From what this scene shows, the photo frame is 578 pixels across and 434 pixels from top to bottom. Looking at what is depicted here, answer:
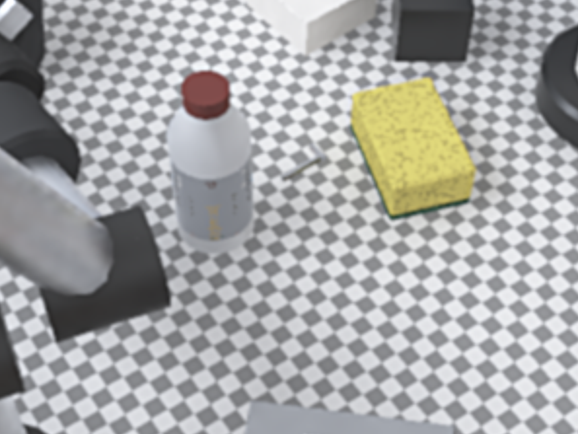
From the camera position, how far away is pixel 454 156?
80.5cm

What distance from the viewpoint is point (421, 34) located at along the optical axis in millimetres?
888

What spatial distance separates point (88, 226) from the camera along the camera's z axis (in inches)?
21.58

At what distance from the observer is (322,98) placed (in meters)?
0.89

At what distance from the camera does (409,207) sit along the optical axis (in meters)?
0.81
